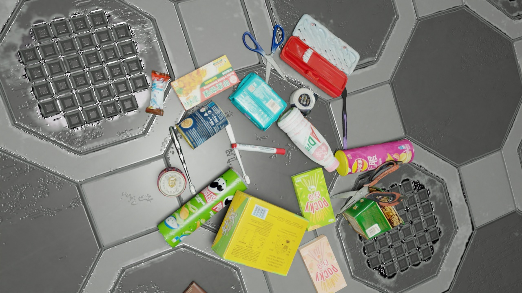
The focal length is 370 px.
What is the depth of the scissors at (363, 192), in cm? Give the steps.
Opposite edges: (339, 211), (404, 198)
True span parallel to the image plane ≈ 17.1 cm
Span in the image = √((404 - 339)² + (211 - 198)²) = 66 px
Distance = focal length · true span / span in the image = 370 · 17.1 / 66 = 95.9 cm
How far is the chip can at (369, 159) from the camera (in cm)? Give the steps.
Opposite edges: (339, 163), (414, 150)
True span parallel to the image plane ≈ 20.9 cm
Span in the image = √((414 - 339)² + (163 - 150)²) = 76 px
Distance = focal length · true span / span in the image = 370 · 20.9 / 76 = 101.7 cm
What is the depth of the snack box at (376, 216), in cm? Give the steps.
Opposite edges: (359, 199), (385, 232)
True span parallel to the image plane ≈ 11.2 cm
Span in the image = √((385 - 359)² + (232 - 199)²) = 42 px
Distance = focal length · true span / span in the image = 370 · 11.2 / 42 = 98.7 cm
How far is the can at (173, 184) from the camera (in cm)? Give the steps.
Opposite edges: (172, 166), (172, 197)
True span parallel to the image plane ≈ 7.3 cm
Span in the image = 197 - 166 = 31 px
Distance = focal length · true span / span in the image = 370 · 7.3 / 31 = 87.1 cm
